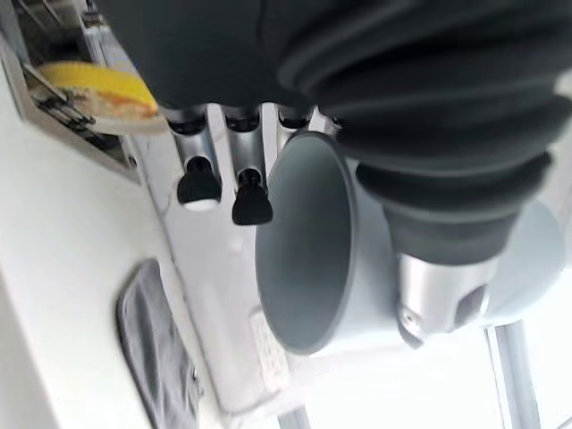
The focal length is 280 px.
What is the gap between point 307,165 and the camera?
0.460 ft

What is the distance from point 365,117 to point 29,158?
0.996 feet

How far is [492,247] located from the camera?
0.265 feet

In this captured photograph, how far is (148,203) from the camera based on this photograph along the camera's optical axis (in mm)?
650

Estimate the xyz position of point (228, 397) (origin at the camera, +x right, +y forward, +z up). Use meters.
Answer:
(-0.161, 0.715, -0.423)

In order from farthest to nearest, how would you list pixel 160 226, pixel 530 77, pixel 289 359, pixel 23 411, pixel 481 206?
pixel 289 359 > pixel 160 226 > pixel 23 411 > pixel 481 206 > pixel 530 77

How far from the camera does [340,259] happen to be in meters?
0.162

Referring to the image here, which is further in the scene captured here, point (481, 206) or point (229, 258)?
point (229, 258)

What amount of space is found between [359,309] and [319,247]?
0.064 m

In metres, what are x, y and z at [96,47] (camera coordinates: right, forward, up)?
(-0.381, 0.540, 0.365)

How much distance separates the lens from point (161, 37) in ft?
0.205

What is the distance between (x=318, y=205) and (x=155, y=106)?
12.30 inches

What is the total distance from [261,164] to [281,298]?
0.077 m

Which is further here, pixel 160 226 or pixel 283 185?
pixel 160 226

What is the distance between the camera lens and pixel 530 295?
0.122 meters

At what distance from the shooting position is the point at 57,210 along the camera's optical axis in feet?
0.880

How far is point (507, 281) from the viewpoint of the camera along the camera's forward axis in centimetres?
11.6

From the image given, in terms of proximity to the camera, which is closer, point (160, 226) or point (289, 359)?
point (160, 226)

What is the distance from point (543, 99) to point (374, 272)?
0.065 meters

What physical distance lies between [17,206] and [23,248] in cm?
3.3

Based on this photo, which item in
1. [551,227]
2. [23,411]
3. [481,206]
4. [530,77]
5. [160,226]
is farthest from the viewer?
[160,226]

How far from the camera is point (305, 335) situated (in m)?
0.140

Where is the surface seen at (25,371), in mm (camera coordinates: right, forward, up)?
(-170, 175, -89)
